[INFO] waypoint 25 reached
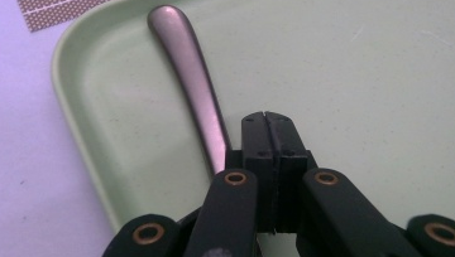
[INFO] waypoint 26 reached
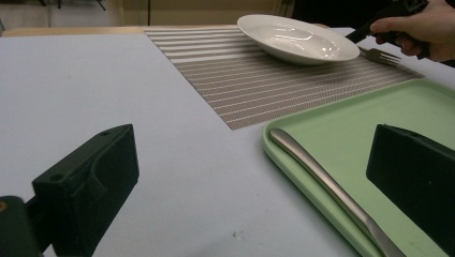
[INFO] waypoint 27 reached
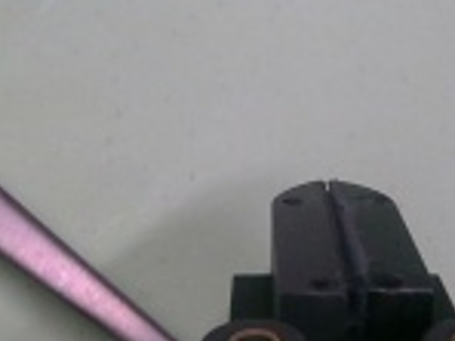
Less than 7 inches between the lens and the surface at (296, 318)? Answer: Yes.
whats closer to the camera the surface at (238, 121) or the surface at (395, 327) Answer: The surface at (395, 327).
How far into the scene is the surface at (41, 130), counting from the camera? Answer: 4.6 inches.
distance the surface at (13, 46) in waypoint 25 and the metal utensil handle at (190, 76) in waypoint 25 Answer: 3.4 inches.
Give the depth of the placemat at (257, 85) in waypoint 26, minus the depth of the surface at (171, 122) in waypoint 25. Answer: 7.7 inches.
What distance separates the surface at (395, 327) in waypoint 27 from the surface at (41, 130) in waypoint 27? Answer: 2.7 inches.
